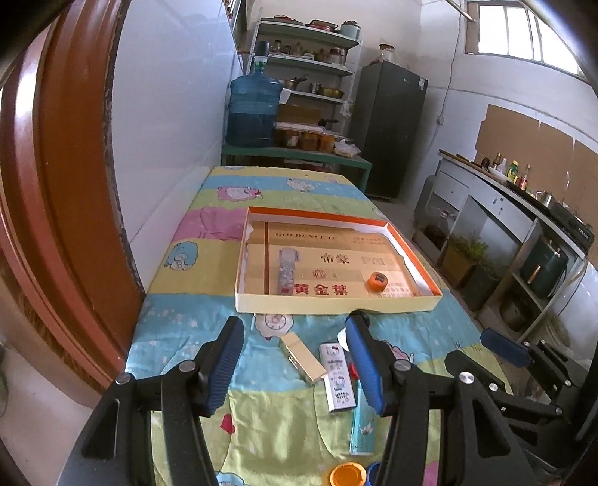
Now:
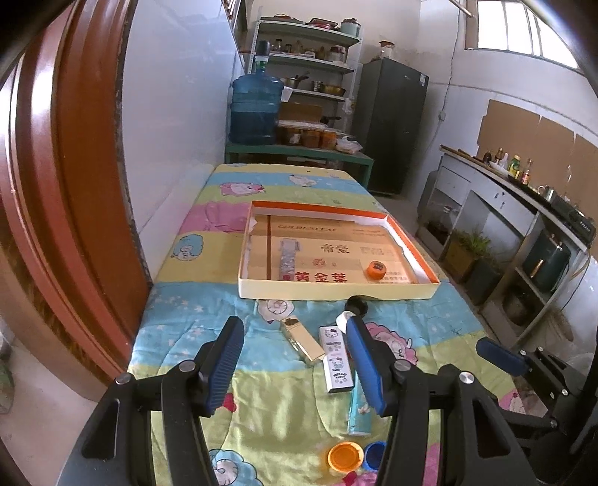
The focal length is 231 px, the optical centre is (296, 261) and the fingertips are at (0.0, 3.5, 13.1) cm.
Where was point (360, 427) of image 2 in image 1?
[362, 448]
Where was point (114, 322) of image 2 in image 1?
[105, 335]
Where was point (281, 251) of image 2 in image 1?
[279, 262]
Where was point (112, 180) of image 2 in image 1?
[100, 187]
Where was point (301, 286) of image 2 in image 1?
[301, 300]
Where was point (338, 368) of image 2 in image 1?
[340, 388]
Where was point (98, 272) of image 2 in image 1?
[85, 283]
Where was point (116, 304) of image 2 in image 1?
[106, 316]
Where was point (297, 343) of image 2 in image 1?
[296, 361]
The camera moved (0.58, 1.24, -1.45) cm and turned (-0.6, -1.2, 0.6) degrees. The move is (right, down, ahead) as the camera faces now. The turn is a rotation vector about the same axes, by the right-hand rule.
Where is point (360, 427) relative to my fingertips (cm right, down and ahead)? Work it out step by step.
Same point in image 1: (362, 448)
Lens distortion: too large to triangulate
Estimated depth ≈ 16.0 cm
Right of the camera ≈ 5.7 cm
Down from the camera ≈ 14.9 cm
From the fingertips = (right, down, depth) - fingertips = (5.7, 14.9, 16.0) - (0.0, 3.5, 13.1) = (5.7, 11.4, 2.9) cm
Between the fingers? no
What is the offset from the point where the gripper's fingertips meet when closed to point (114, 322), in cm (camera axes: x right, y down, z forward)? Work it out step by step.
Same point in image 1: (105, 335)
Lens distortion: too large to triangulate
Estimated depth ≈ 18.5 cm
Right of the camera ≈ -19.7 cm
Down from the camera ≈ 6.6 cm
From the fingertips = (right, down, depth) - fingertips = (-19.7, 6.6, 18.5) - (0.0, 3.5, 13.1) = (-19.7, 3.1, 5.4) cm
Between the fingers? no
